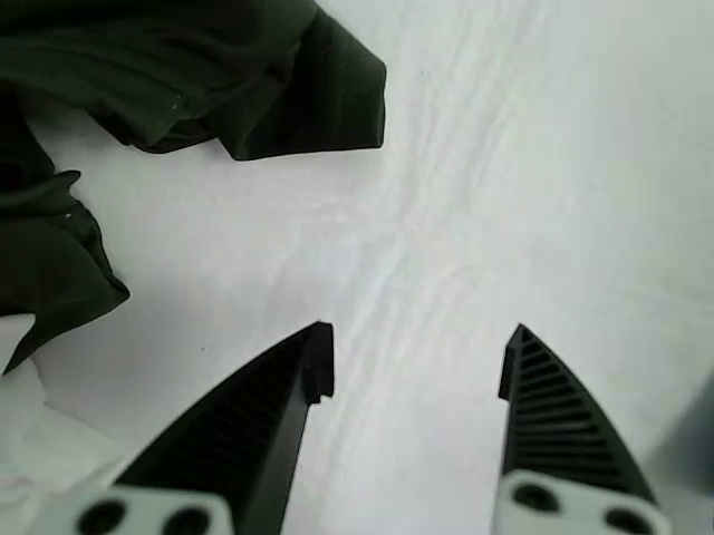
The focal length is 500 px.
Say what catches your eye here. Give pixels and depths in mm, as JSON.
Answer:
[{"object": "rumpled green shirt", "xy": [223, 66], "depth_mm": 128}, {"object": "counter", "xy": [534, 167], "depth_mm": 171}]

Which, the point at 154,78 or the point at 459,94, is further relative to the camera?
the point at 459,94

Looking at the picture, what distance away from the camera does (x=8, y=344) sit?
0.175 metres

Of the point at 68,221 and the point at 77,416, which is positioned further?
the point at 77,416

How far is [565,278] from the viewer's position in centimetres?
18.6

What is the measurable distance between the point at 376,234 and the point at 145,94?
8.9cm

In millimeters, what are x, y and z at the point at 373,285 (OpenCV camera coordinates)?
(6, 6, 188)

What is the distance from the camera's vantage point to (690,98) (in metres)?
0.163

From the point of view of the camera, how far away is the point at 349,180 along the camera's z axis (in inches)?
6.81

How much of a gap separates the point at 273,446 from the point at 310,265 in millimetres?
102

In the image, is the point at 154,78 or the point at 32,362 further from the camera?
the point at 32,362

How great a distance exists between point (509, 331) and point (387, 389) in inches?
2.10

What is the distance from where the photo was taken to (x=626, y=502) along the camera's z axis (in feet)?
0.244

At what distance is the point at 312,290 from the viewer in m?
0.188

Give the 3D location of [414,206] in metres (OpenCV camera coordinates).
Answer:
(0.020, -0.022, 0.176)

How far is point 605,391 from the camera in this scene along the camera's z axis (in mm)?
204

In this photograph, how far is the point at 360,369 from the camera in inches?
7.91
